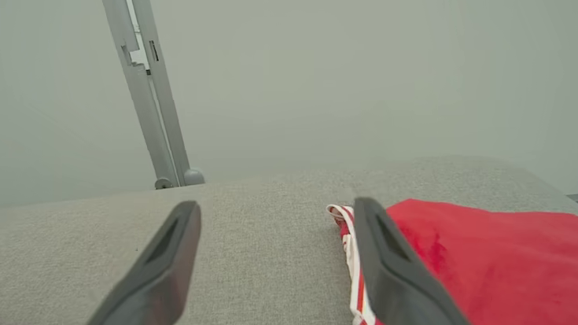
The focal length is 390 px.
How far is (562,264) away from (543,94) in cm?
64.5

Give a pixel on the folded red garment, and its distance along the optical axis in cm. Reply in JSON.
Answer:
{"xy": [547, 291], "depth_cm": 24.2}

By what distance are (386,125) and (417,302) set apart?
0.745 metres

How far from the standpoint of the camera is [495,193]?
16.27 inches

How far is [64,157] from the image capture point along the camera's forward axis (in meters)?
0.761

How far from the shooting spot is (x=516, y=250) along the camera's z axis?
0.272 metres

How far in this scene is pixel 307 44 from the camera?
715 mm

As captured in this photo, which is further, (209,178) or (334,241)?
(209,178)

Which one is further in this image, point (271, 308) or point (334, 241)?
point (334, 241)

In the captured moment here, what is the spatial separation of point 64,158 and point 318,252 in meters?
0.651

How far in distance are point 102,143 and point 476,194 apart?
2.186ft

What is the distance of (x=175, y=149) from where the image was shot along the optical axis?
2.576 feet

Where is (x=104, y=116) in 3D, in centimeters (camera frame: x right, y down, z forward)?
(-35.7, -8.8, 73.3)

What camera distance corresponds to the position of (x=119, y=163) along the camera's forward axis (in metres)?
0.776

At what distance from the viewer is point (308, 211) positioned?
0.394 meters

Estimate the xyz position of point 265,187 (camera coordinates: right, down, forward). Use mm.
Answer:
(-27, 30, 457)

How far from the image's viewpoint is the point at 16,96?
701 millimetres
